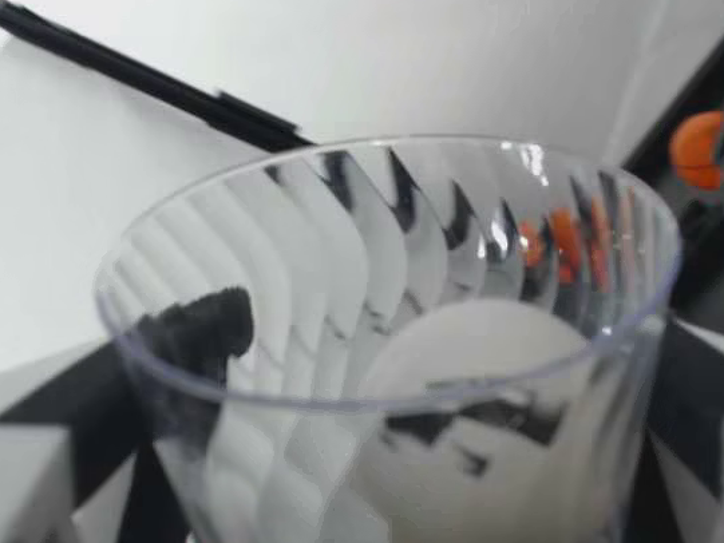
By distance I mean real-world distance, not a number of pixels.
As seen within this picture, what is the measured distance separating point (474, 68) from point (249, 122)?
22.9cm

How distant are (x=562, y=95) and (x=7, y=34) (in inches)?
20.48

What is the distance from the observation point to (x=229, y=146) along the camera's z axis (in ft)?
2.593

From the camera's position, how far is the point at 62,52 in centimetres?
73.6

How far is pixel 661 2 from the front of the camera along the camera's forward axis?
86.1 cm

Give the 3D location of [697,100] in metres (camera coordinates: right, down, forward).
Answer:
(0.300, -0.153, 0.748)

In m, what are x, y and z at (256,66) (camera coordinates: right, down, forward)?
(-0.097, -0.190, 0.793)

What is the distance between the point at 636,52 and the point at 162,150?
48.6 centimetres

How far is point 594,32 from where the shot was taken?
85.0 cm

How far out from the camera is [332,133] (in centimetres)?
82.8

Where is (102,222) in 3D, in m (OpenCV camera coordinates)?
(-0.227, -0.043, 0.760)

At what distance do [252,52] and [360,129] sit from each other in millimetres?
126

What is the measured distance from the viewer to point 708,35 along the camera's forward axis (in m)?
0.827

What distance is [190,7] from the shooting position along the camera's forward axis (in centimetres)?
76.4

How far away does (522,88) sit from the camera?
85.5 cm

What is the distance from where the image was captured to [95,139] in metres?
0.754

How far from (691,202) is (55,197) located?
54.2 centimetres

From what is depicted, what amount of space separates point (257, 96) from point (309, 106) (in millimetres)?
52
